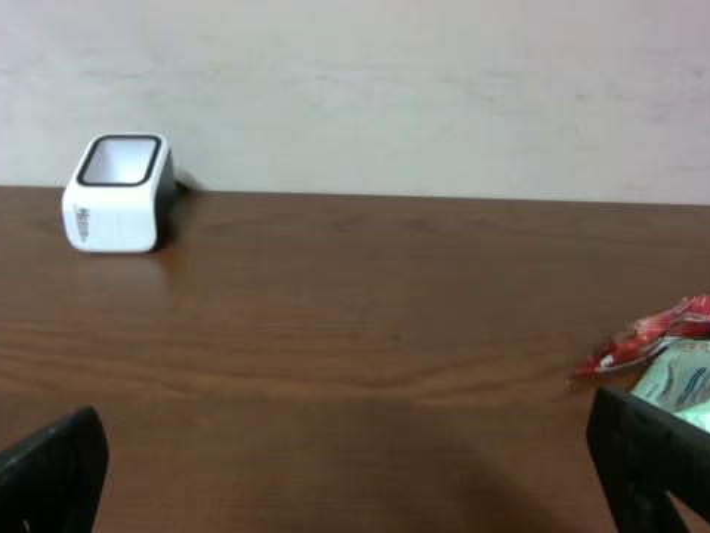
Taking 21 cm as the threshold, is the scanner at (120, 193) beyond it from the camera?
yes
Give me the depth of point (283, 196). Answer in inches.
23.8 in
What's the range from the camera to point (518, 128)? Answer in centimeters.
56.7 cm
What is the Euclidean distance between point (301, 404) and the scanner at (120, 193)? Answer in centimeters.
27.7 cm
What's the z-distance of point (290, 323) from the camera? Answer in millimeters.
387 mm
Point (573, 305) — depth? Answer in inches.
16.8 in
